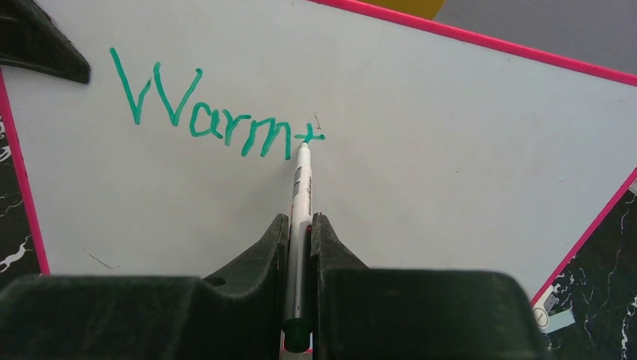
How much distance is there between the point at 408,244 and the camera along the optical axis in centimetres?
25.4

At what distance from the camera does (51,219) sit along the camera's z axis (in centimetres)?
22.8

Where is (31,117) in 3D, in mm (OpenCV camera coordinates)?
(-172, -40, 193)

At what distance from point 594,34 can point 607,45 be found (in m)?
0.02

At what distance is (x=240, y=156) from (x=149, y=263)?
12.0cm

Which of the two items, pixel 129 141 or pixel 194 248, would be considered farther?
pixel 194 248

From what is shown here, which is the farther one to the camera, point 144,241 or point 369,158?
point 144,241

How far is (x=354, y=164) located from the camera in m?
0.22

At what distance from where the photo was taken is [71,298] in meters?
0.03

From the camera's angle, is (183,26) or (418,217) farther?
(418,217)

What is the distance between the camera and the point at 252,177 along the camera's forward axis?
0.721 ft

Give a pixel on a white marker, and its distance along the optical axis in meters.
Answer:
(303, 187), 0.159 meters

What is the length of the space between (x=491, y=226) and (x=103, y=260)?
0.30 m

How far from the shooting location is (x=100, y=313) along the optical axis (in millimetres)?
31

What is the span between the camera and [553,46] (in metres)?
0.48

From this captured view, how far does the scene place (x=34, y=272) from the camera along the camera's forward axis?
0.31 meters

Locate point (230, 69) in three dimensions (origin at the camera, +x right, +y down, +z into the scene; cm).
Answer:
(-5.1, -6.6, 18.6)

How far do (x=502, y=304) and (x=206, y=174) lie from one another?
20.8cm
